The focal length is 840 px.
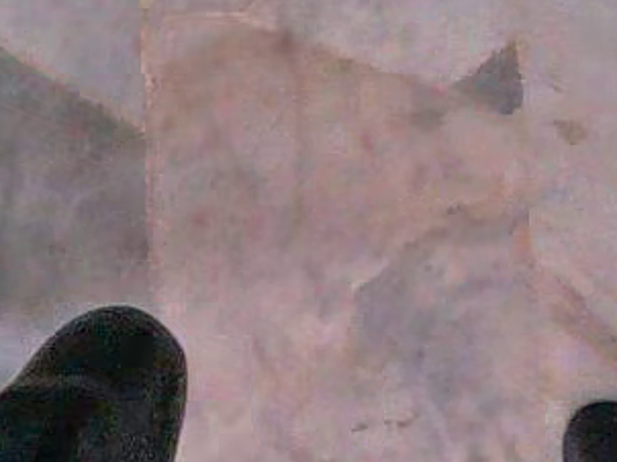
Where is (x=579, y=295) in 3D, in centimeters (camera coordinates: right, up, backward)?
(20.6, -4.9, -61.9)

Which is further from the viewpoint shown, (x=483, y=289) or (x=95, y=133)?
(x=95, y=133)

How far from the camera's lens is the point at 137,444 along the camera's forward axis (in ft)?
0.279

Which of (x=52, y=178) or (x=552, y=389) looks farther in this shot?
(x=52, y=178)

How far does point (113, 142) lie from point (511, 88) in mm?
334

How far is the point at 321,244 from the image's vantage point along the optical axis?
2.209ft

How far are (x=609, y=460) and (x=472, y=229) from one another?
201mm

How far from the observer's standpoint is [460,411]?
62.8cm

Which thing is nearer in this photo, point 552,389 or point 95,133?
point 552,389

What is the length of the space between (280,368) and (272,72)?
0.242 m

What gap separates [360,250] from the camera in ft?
2.180

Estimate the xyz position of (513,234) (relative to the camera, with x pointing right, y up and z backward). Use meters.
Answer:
(0.159, -0.003, -0.636)

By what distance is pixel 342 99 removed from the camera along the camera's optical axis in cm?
68.3

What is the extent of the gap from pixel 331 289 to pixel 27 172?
0.288m

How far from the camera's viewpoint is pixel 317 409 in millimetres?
657

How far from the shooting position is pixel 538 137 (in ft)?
2.100

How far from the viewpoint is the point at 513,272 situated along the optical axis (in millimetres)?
632

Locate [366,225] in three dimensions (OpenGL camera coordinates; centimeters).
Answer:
(4.7, 0.3, -66.5)

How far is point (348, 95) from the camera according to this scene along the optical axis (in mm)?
682

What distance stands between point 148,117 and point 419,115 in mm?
229

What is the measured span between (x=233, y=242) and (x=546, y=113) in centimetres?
27.0
